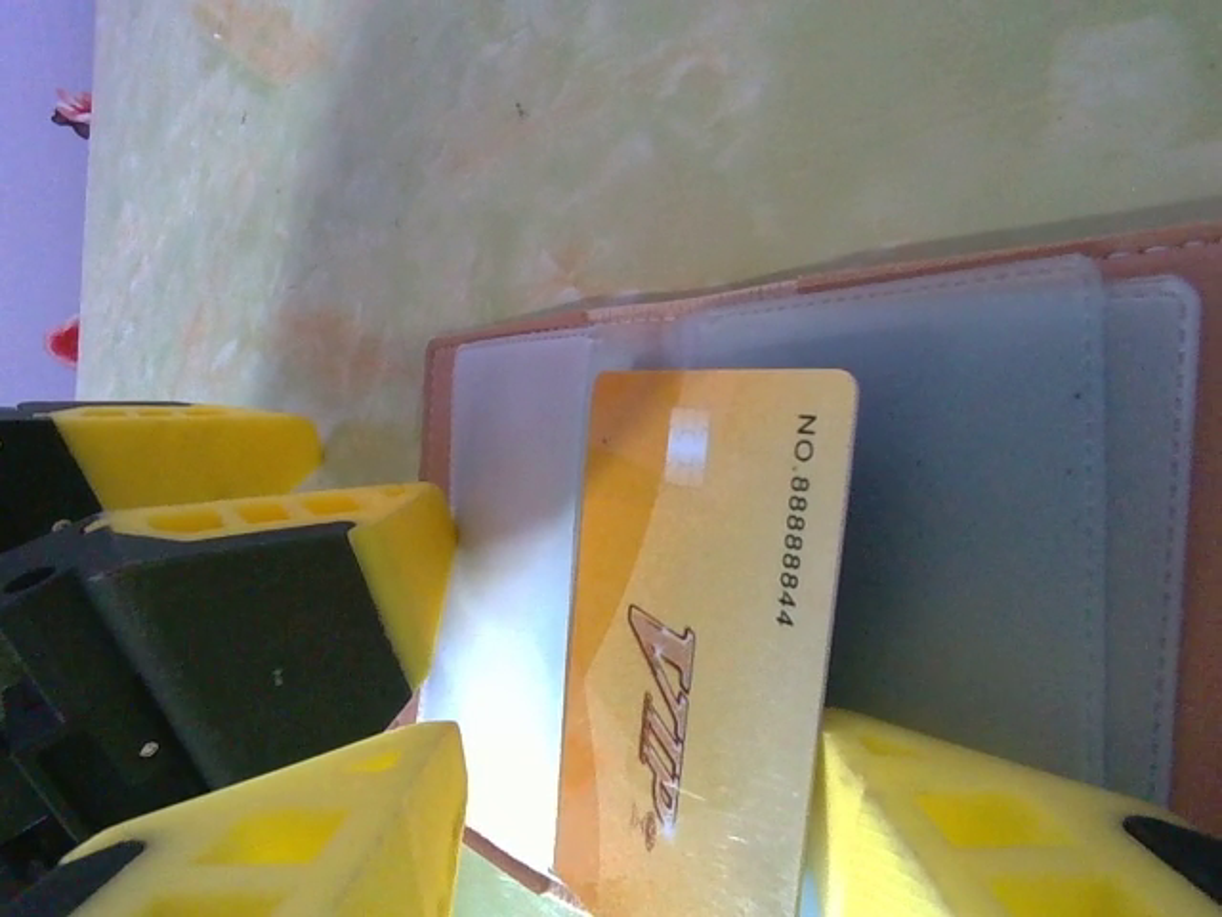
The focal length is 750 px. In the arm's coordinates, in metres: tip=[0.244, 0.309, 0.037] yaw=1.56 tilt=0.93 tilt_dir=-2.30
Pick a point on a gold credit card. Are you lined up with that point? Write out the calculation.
Gold credit card: pixel (715, 497)
Spot straight below the gripper: (668, 740)
Offset right in the image ≈ 0.011 m
Offset up in the image ≈ 0.031 m
Image right, in the arm's axes = (cos(yaw), sin(yaw)) = (cos(1.56), sin(1.56)) = (0.011, 1.000)
Image up, in the arm's axes = (-sin(yaw), cos(yaw)) = (-1.000, 0.011)
Move = offset right × image right + offset up × image up = 0.011 × (0.011, 1.000) + 0.031 × (-1.000, 0.011) = (-0.031, 0.011) m
Target = tip + move = (0.244, 0.309) + (-0.031, 0.011) = (0.213, 0.320) m
Distance to move = √((-0.031)² + 0.011²) = 0.033 m
Lined up (within 0.02 m)? 0.033 ≥ 0.02, so no
